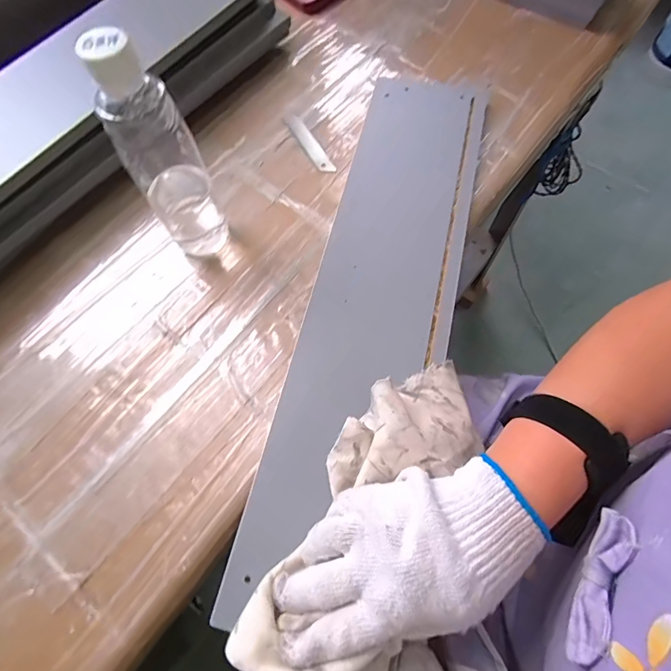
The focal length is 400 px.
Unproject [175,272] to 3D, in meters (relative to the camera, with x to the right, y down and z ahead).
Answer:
(-0.160, -0.062, 0.398)

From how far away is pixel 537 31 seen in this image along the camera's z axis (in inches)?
20.91

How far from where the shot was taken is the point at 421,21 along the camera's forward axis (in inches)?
21.73

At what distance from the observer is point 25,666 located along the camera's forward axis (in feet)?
0.903

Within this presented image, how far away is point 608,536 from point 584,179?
1.593 m

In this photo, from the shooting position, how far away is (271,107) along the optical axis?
1.603 feet

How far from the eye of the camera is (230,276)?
0.397 metres

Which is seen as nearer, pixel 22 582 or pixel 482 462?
pixel 482 462

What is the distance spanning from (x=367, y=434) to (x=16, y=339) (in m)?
0.342

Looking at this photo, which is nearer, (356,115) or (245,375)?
(245,375)

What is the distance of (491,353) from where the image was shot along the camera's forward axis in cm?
127.7

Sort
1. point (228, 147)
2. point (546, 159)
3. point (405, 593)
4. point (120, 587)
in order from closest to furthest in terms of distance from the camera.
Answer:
point (405, 593) → point (120, 587) → point (228, 147) → point (546, 159)

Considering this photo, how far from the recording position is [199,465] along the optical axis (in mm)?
325

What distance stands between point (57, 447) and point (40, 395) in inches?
1.98

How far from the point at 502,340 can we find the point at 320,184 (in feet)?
3.333

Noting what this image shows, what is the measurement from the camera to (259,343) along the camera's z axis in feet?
1.204

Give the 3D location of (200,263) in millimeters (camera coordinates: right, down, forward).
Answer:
(-135, -72, 399)

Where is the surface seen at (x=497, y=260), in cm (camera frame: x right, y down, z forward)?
(50.5, -23.3, 124.8)

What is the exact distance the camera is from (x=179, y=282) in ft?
1.294

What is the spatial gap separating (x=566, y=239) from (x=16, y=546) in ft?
5.089

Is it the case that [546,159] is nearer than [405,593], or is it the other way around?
[405,593]

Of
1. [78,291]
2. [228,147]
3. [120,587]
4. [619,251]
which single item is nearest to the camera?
[120,587]

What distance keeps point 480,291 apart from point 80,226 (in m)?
1.116
